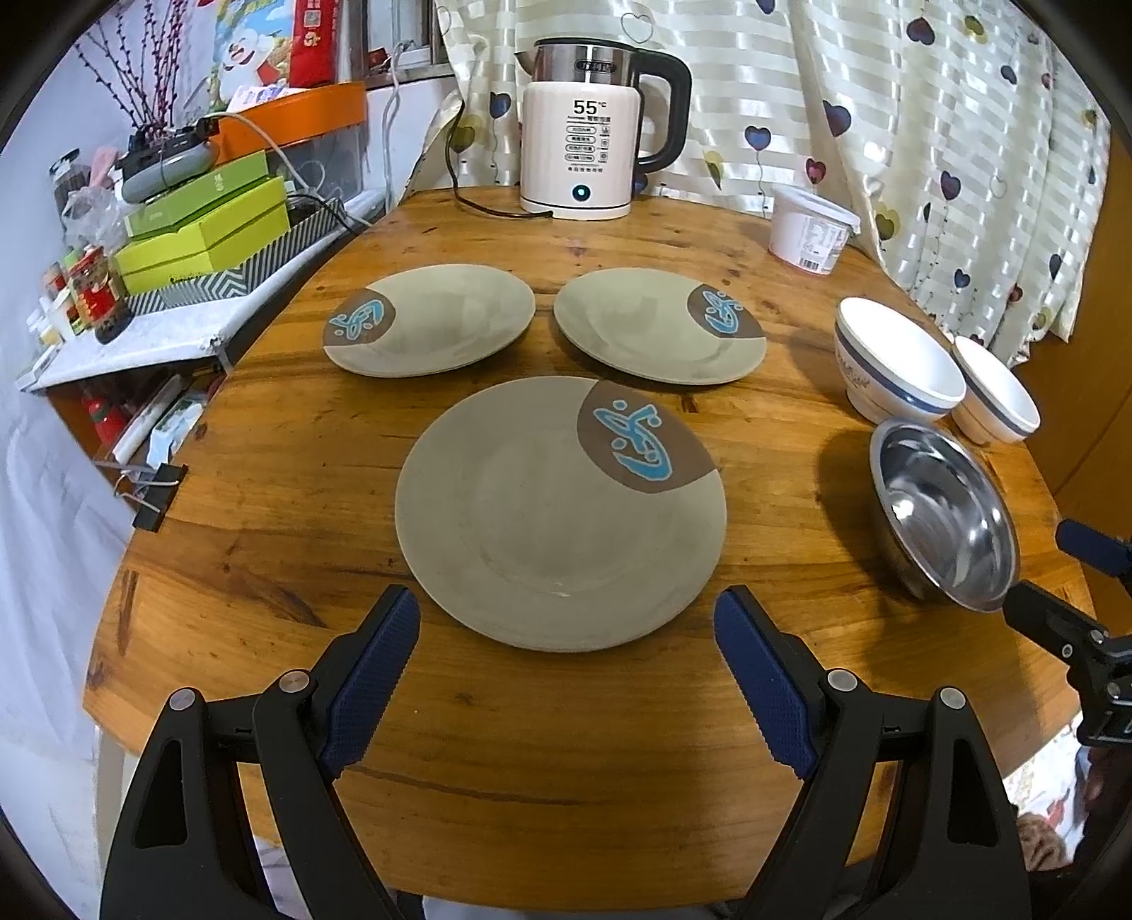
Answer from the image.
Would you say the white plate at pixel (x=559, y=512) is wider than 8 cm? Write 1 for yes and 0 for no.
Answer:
1
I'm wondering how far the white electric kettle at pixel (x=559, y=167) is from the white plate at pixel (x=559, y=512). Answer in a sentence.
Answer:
The real-world distance between the white plate at pixel (x=559, y=512) and the white electric kettle at pixel (x=559, y=167) is approximately 43 cm.
